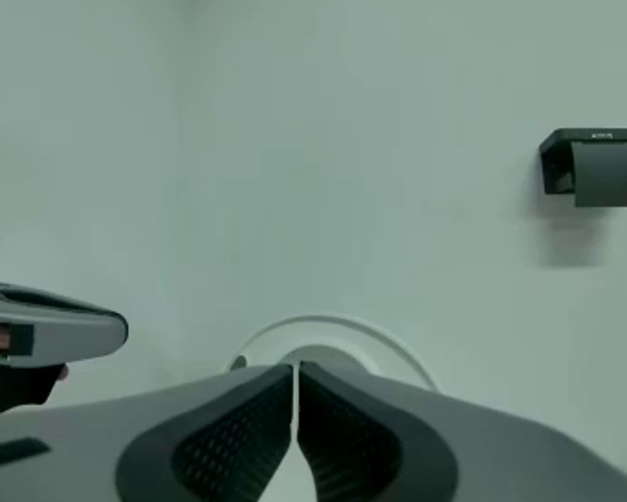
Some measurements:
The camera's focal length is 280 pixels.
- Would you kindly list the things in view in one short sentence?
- In view are a pair of gripper fingers, a rounded white object behind them, a dark fixture on the right, and part of a grey and black device on the left.
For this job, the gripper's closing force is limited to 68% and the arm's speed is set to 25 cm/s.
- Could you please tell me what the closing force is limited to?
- It's limited to 68%.
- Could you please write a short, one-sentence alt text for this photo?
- A wrist-camera view past two gripper fingers toward a rounded white object in a pale, greenish room.
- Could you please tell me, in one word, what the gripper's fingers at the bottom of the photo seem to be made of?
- Plastic
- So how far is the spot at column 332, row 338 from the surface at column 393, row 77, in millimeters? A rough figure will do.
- 577 millimeters
